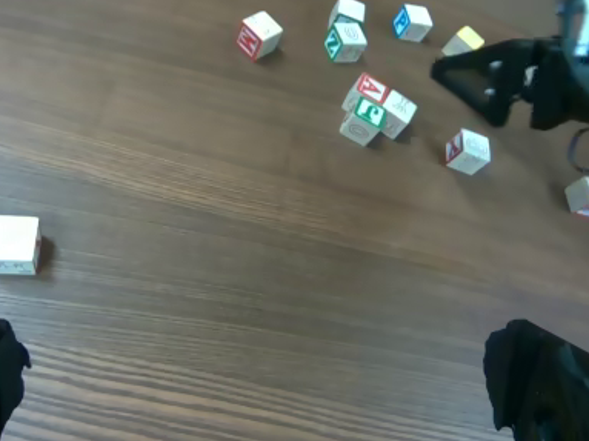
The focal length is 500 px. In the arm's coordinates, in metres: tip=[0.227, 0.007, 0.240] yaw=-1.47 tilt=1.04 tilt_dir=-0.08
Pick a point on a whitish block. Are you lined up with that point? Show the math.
Whitish block: pixel (11, 234)
Going straight down, the gripper lands at: (137, 433)
Gap right in the image ~ -0.096 m
Gap up in the image ~ 0.106 m
Image right, in the arm's axes = (cos(yaw), sin(yaw)) = (cos(-1.47), sin(-1.47)) = (0.101, -0.995)
Image up, in the arm's axes = (-sin(yaw), cos(yaw)) = (0.995, 0.101)
Move = gap right * image right + gap up * image up = -0.096 * (0.101, -0.995) + 0.106 * (0.995, 0.101) = (0.096, 0.106) m
Target = tip + move = (0.227, 0.007) + (0.096, 0.106) = (0.323, 0.113) m
Length of the move = sqrt(0.096**2 + 0.106**2) = 0.143 m
Lined up (within 0.02 m)? 0.143 >= 0.02, so no
